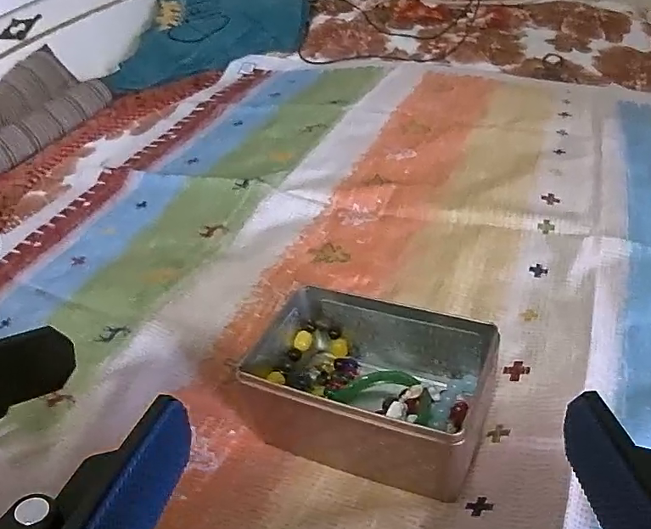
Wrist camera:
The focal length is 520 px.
Input: Based on this photo, what's the distance between pixel x=639, y=415 and pixel x=445, y=61 (cm)? Digits only.
Output: 74.6
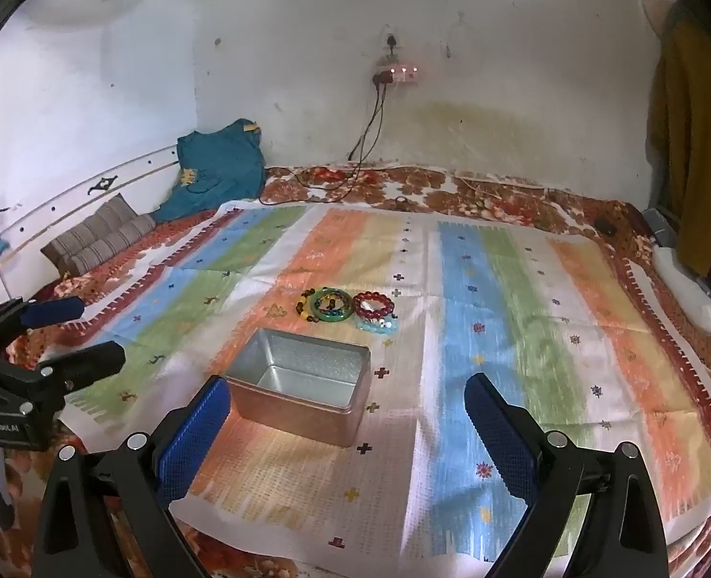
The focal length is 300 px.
Input: Based on this photo, what's the distance between pixel x=466, y=224 and pixel x=386, y=346 (cm)? Digits only.
Output: 54.8
